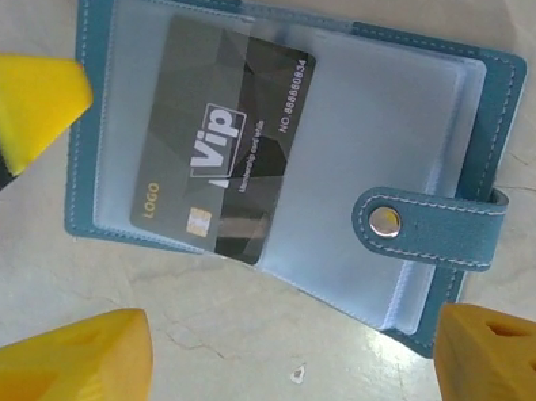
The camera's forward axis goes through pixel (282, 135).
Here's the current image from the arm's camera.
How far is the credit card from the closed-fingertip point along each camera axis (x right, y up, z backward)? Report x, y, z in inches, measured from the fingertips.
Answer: (-0.8, 2.1, -4.2)
